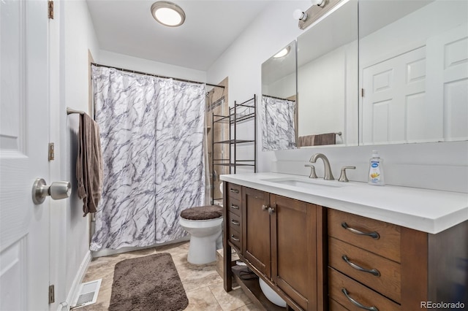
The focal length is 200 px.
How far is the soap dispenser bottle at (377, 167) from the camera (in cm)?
105.3
